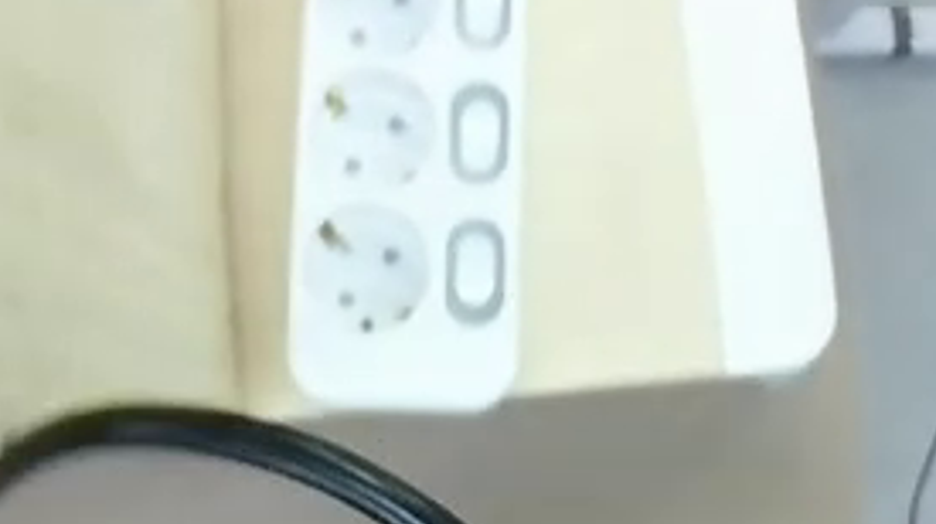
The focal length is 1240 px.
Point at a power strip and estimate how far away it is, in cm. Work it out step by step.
Location: (410, 185)
Endpoints: (301, 125), (522, 130)
Size in pixels = sqrt((522 - 301)^2 + (130 - 125)^2) = 221 px
Actual size ≈ 6.8 cm
Distance = focal length * actual size / size in pixels = 1240 * 6.8 / 221 = 38.2 cm
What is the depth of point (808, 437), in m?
0.46
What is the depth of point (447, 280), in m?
0.37
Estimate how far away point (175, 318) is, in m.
0.31
